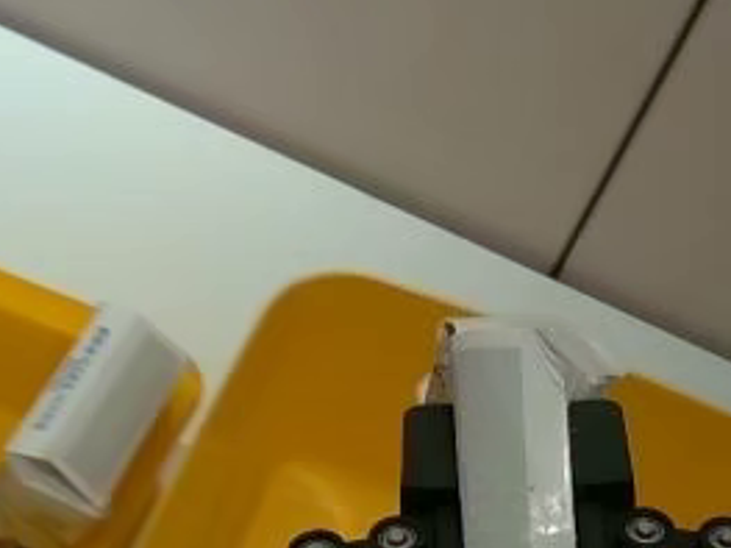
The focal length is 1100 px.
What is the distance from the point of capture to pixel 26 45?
0.563 meters

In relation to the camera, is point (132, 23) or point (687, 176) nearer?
point (687, 176)

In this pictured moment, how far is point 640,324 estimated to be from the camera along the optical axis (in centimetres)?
50.2

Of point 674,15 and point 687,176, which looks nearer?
point 674,15

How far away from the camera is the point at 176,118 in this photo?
0.544 m

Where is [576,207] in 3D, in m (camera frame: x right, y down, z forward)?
(0.094, -0.029, 0.483)

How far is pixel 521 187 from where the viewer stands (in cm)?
48.9

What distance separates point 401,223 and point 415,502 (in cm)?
36.1

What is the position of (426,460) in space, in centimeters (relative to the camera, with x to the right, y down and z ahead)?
(0.9, 2.8, 16.3)

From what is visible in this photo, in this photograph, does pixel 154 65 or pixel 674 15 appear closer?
pixel 674 15

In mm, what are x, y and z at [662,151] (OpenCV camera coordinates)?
(122, -50, 441)

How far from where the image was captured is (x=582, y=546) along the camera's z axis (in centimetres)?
15.4

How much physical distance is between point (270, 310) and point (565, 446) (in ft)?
0.671

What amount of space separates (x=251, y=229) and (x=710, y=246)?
8.04 inches

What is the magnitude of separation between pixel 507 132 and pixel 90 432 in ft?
0.756

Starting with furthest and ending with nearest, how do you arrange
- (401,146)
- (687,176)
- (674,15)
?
1. (401,146)
2. (687,176)
3. (674,15)

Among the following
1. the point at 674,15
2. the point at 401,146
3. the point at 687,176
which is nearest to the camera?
the point at 674,15

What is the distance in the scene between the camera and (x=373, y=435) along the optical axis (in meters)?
0.421

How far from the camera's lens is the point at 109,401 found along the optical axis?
0.330 meters

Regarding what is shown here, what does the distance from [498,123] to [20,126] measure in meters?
0.224

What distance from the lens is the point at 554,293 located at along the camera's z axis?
506 mm

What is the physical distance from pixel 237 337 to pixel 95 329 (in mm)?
127

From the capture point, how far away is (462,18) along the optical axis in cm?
43.9
